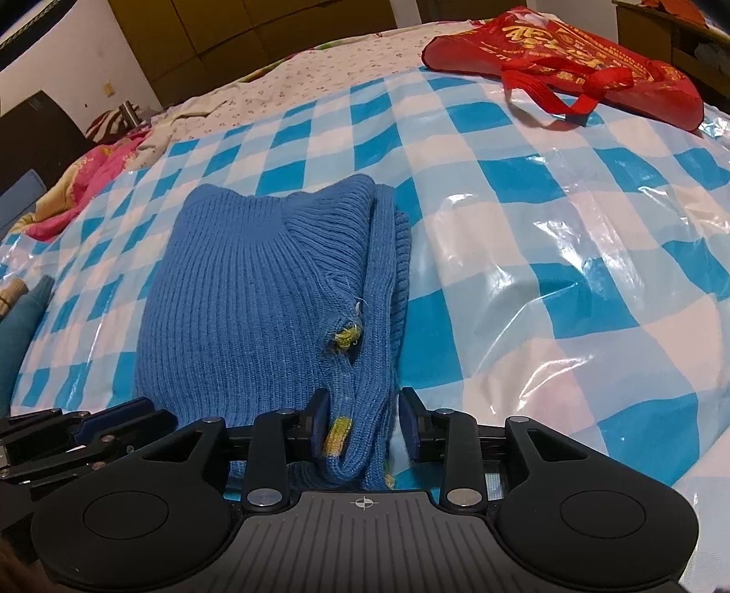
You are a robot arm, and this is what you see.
Input: Of point (x=604, y=360) and the blue sweater at (x=256, y=292), which lies nearer to the camera? Format: JSON
Output: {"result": "point (x=604, y=360)"}
Input: Work out how far point (x=186, y=107) is from the camera's viewpoint. Give it in cm. Round it. Format: JSON
Output: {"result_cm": 66}
Input: how far apart point (x=401, y=371) and the blue sweater at (x=256, y=292)
Give it in cm. Round it. Format: JSON
Output: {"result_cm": 9}
